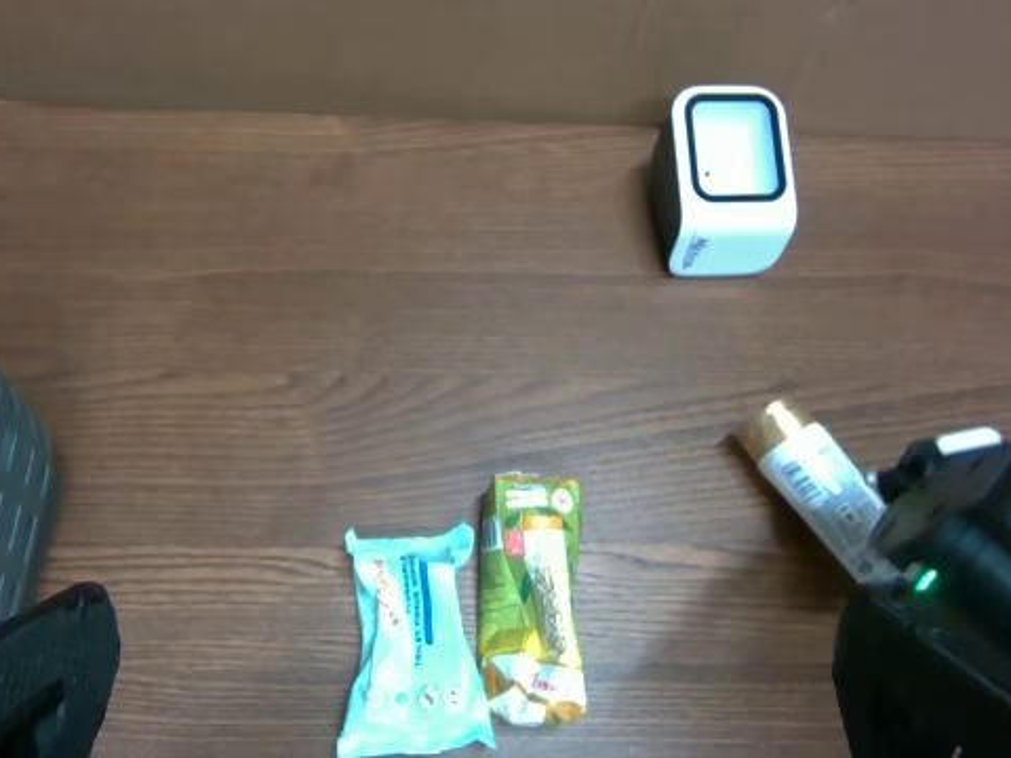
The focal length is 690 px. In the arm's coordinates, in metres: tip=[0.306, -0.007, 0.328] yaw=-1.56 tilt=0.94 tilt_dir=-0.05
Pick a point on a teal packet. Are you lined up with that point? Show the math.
Teal packet: at (415, 714)
Going straight down, the gripper lands at: (416, 706)
Gap right in the picture ≈ 0.000 m
Gap up in the picture ≈ -0.004 m
Picture right, in the arm's axes = (cos(yaw), sin(yaw)) = (cos(-1.56), sin(-1.56)) = (0.011, -1.000)
Picture up, in the arm's axes = (-sin(yaw), cos(yaw)) = (1.000, 0.011)
Move = gap right × picture right + gap up × picture up = 0.000 × (0.011, -1.000) + (-0.004) × (1.000, 0.011) = (-0.004, 0.000) m
Target = tip + move = (0.306, -0.007) + (-0.004, 0.000) = (0.302, -0.007) m
Distance to move = √((-0.004)² + 0.000²) = 0.004 m
Lined up (within 0.02 m)? 0.004 < 0.02, so yes
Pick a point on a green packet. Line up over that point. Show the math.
Green packet: at (533, 504)
Going straight down, the gripper lands at: (416, 706)
Gap right in the picture ≈ 0.064 m
Gap up in the picture ≈ 0.107 m
Picture right, in the arm's axes = (cos(yaw), sin(yaw)) = (cos(-1.56), sin(-1.56)) = (0.011, -1.000)
Picture up, in the arm's axes = (-sin(yaw), cos(yaw)) = (1.000, 0.011)
Move = gap right × picture right + gap up × picture up = 0.064 × (0.011, -1.000) + 0.107 × (1.000, 0.011) = (0.108, -0.063) m
Target = tip + move = (0.306, -0.007) + (0.108, -0.063) = (0.414, -0.070) m
Distance to move = √(0.108² + (-0.063)²) = 0.125 m
Lined up before moving (within 0.02 m)? 0.125 ≥ 0.02, so no
